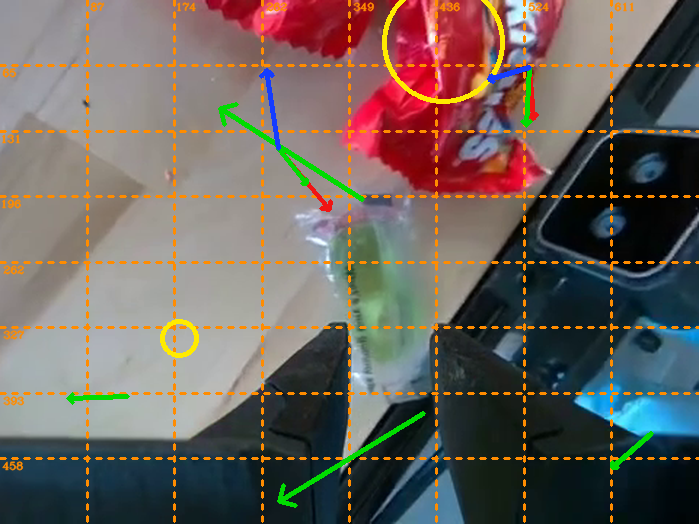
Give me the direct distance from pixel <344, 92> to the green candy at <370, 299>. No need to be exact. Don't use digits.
Sixty millimetres.

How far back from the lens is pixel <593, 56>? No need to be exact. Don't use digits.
One hundred fifty-three millimetres.

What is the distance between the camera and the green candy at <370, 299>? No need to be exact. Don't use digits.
One hundred forty millimetres.

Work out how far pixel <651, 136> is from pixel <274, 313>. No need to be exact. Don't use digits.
One hundred twenty millimetres.

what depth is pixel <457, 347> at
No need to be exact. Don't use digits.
Ninety millimetres.

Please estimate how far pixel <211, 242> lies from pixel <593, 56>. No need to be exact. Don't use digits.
One hundred thirty-five millimetres.

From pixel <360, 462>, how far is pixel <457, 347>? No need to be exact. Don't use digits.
Ninety-four millimetres.

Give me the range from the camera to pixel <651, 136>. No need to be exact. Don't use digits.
One hundred thirty-two millimetres.

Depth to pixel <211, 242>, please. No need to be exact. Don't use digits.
One hundred thirty-one millimetres.

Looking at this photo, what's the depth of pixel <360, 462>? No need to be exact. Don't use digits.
One hundred sixty-four millimetres.

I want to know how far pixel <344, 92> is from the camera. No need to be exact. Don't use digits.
One hundred thirty-two millimetres.

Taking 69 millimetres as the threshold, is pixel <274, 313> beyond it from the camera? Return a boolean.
True

